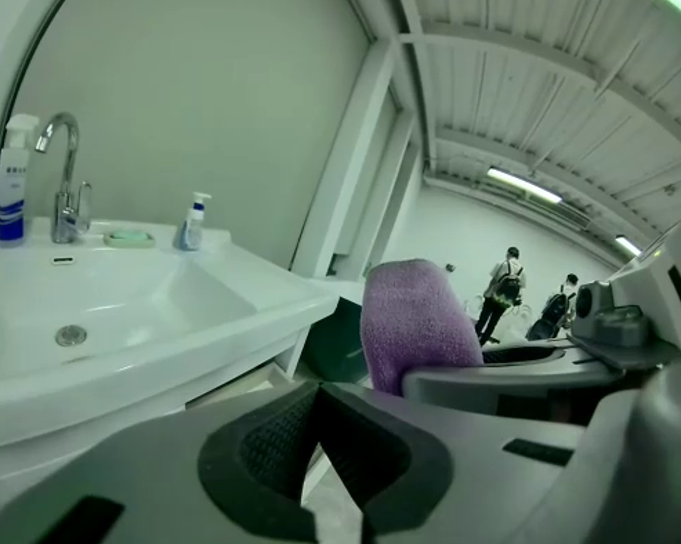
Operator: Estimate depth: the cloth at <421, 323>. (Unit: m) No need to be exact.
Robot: 0.12m.
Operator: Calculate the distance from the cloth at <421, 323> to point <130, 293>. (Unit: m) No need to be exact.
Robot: 0.57m.
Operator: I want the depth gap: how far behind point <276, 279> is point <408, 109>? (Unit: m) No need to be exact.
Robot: 1.55m.
